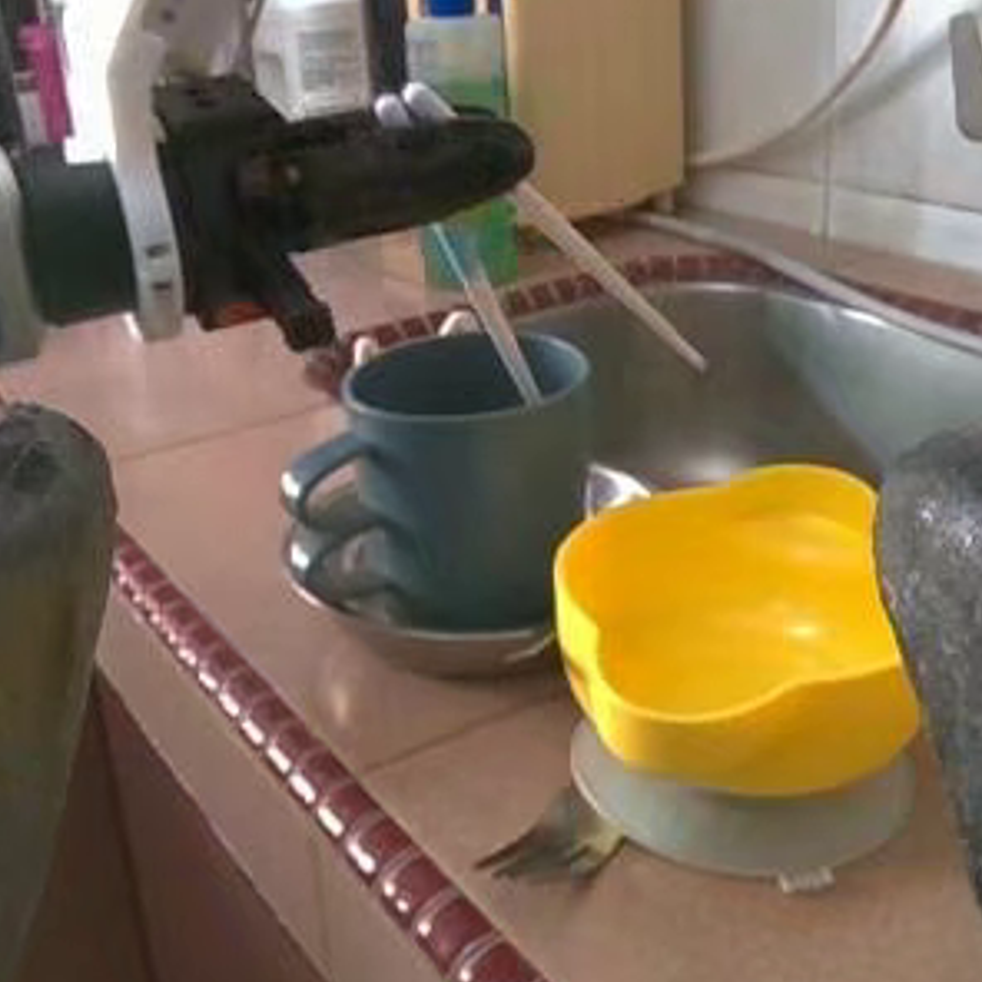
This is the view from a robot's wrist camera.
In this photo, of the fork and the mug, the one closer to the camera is the fork.
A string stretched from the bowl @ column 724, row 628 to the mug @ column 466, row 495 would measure 4 inches.
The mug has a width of 4 inches.
